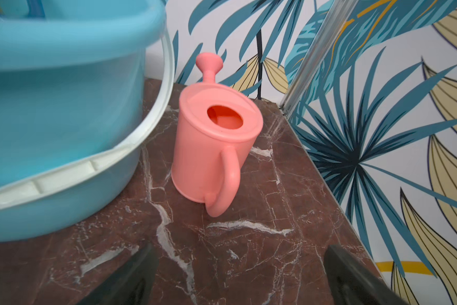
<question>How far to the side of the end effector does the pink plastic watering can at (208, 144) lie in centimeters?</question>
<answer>3.3cm left</answer>
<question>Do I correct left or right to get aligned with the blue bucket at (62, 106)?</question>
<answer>Left</answer>
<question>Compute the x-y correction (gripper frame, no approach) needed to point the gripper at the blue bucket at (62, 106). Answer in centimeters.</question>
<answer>9.5cm left / 6.6cm up</answer>
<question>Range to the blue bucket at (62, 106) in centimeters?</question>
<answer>9.3cm</answer>
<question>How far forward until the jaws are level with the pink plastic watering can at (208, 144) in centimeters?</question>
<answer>9.5cm</answer>
